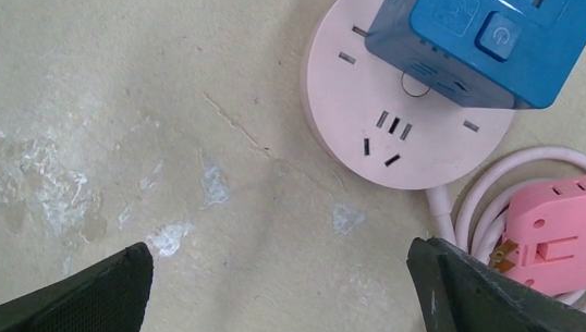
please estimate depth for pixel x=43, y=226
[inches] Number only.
9.2
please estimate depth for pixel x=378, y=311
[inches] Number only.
10.0
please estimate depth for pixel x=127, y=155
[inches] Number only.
9.1
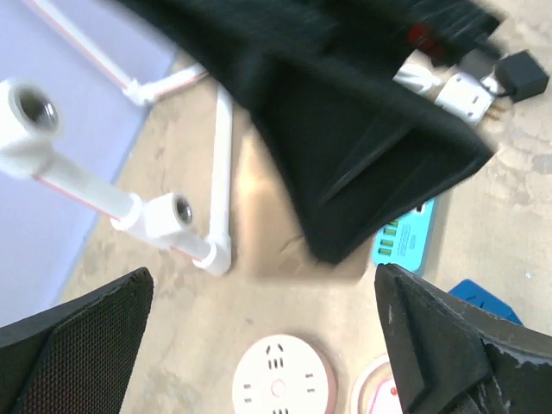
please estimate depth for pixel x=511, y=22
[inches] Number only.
18.3
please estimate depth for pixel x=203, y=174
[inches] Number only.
22.3
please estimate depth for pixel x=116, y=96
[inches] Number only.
26.6
